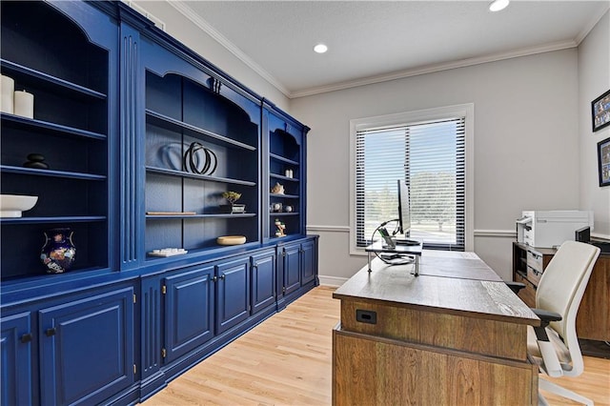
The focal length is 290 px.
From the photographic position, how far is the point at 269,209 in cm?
360

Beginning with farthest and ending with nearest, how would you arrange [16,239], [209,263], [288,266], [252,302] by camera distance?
[288,266]
[252,302]
[209,263]
[16,239]

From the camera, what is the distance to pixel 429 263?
87.4 inches

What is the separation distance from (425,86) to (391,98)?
46 cm

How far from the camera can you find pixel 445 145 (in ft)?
12.3

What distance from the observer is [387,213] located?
4.08 meters

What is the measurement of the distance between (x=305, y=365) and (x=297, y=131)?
3.17 meters

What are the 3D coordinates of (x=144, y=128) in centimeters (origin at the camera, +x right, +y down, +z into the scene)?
(-112, -52, 199)

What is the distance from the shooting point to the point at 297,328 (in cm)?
290

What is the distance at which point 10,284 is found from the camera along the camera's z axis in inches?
56.6

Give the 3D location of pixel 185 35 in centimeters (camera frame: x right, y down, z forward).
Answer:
(-115, -161, 275)

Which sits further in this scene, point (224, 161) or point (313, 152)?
point (313, 152)

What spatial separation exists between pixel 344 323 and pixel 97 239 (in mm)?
1625

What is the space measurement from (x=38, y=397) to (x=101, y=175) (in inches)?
46.3

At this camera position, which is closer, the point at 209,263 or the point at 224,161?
the point at 209,263

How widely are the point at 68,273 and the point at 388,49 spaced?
12.0 feet

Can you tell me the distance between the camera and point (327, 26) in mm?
2932

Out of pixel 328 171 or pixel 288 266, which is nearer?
pixel 288 266

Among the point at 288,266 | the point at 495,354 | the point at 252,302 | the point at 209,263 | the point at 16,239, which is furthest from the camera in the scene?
the point at 288,266

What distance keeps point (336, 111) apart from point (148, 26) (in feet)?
9.44

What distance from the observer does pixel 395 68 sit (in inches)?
150

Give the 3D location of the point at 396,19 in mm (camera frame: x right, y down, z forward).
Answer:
(900, -1814, 2820)

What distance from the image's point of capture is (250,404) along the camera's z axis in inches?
70.1
